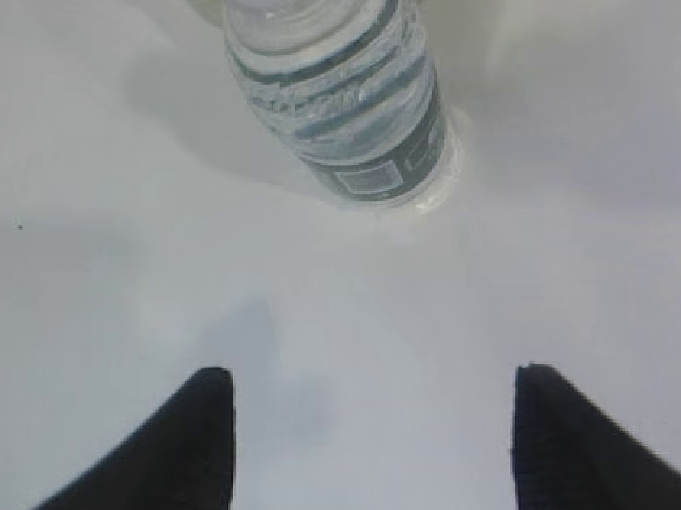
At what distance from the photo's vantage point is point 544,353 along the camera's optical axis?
0.287 meters

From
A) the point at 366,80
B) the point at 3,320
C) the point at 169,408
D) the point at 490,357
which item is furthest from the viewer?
the point at 3,320

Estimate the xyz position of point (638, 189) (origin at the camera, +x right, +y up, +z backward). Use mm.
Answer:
(122, 27, -289)

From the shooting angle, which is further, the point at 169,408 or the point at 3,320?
the point at 3,320

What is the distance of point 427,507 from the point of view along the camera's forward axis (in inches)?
11.32

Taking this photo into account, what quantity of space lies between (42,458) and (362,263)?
0.551 feet

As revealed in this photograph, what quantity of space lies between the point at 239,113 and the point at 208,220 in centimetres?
5.3

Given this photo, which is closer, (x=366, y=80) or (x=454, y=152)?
(x=366, y=80)

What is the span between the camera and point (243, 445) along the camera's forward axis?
0.308 m

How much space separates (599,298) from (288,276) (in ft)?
0.431

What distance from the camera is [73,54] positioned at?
1.179 feet

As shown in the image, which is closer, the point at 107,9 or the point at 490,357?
the point at 490,357

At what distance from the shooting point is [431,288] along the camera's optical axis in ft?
0.990

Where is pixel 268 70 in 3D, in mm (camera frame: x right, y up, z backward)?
(-19, 50, -189)

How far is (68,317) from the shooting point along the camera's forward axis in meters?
0.337

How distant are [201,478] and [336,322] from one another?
208 mm

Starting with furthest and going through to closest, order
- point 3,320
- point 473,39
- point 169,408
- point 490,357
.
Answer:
1. point 3,320
2. point 473,39
3. point 490,357
4. point 169,408

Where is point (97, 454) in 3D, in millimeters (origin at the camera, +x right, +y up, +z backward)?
(-107, -88, -323)

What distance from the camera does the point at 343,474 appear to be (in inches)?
11.69

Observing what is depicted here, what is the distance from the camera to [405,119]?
220 millimetres

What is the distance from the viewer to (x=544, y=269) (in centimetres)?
29.3

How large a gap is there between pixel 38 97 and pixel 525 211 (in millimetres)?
245

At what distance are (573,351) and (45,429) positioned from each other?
23.4cm
